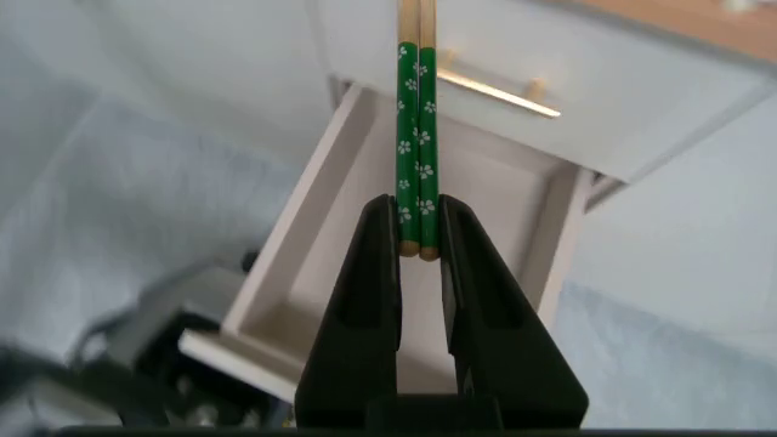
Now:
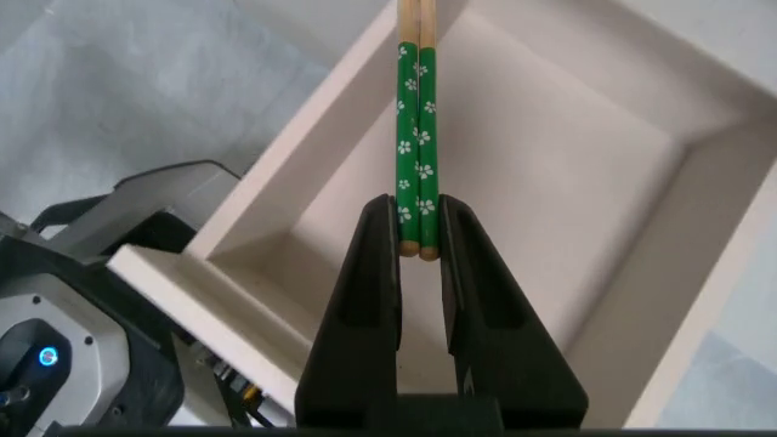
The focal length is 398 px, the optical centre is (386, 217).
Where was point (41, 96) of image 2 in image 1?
[53, 234]
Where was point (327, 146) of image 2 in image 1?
[300, 238]
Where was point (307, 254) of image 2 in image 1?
[302, 317]
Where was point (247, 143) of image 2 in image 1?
[234, 236]
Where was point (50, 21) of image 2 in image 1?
[51, 171]
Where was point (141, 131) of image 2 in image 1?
[143, 245]
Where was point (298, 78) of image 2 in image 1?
[266, 173]
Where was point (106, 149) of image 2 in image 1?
[116, 267]
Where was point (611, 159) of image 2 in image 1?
[502, 200]
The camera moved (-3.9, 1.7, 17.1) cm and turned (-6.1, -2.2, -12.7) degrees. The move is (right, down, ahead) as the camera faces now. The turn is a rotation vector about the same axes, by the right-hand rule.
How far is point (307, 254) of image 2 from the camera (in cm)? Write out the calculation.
Match in image 1: (302, 317)
Lens distortion: small
Without the rotation = (302, 317) rotated by (6.1, 2.2, 12.7) degrees = (304, 254)
Shift in x = 304 - 307 = -3 px, too small to triangulate
Depth by eye ~ 45.0 cm
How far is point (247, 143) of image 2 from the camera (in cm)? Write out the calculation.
Match in image 1: (234, 236)
Lens distortion: small
Without the rotation = (234, 236) rotated by (6.1, 2.2, 12.7) degrees = (255, 162)
Shift in y = 162 - 143 = 19 px
Pixels from centre = 162 - 217 = -55 px
Depth = (focal length * move down - pixels from centre * move ahead) / shift = (398 * 1.7 - (-55) * 17.1) / 19 = (676.6 - (-940.5)) / 19 = 1617.1 / 19 = 85.1 cm
